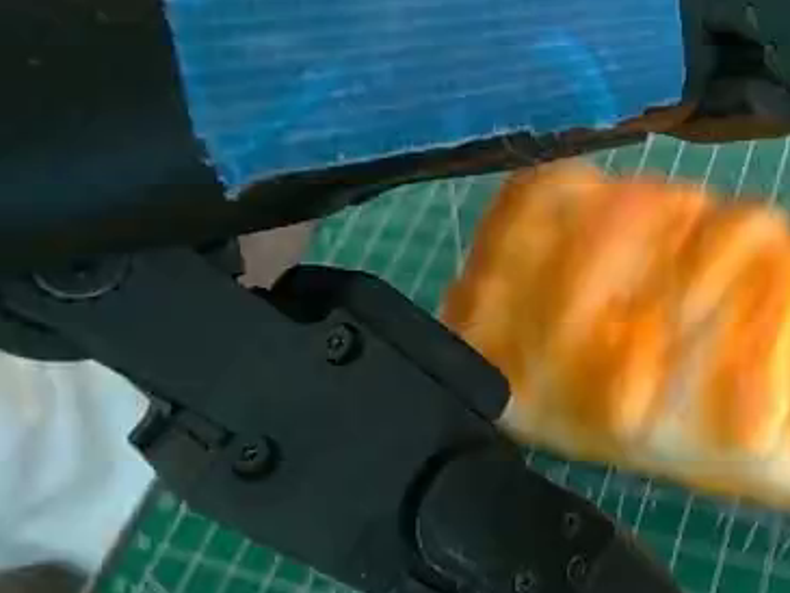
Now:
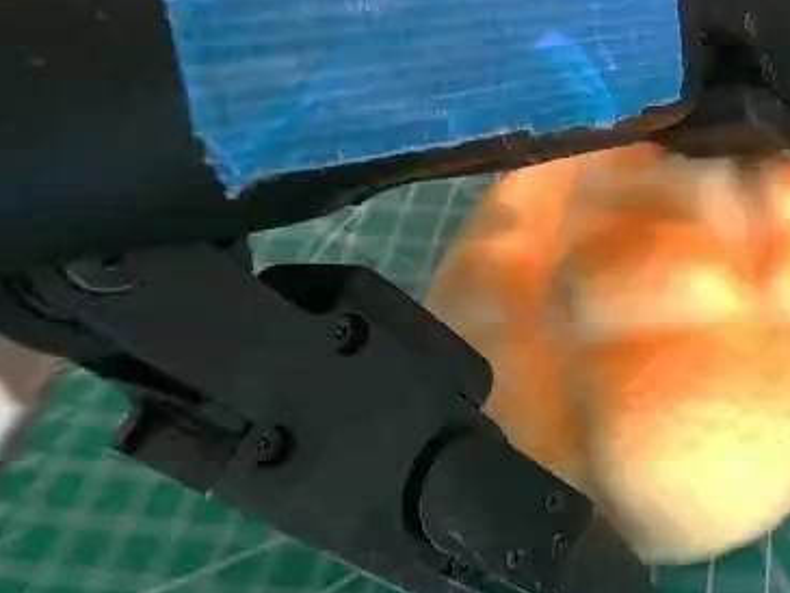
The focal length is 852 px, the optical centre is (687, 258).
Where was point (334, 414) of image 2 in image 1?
on the gripper
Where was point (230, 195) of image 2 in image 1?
on the gripper
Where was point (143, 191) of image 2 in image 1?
on the gripper
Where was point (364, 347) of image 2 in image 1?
on the gripper
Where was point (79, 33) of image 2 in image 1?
on the gripper
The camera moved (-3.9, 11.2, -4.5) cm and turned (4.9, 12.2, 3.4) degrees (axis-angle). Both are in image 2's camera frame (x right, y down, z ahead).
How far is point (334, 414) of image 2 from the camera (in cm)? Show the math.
In image 1: it moves with the camera, so can't triangulate
Estimated depth ≈ 7.7 cm
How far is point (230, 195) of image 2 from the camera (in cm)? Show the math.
In image 1: it moves with the camera, so can't triangulate
Estimated depth ≈ 5.9 cm
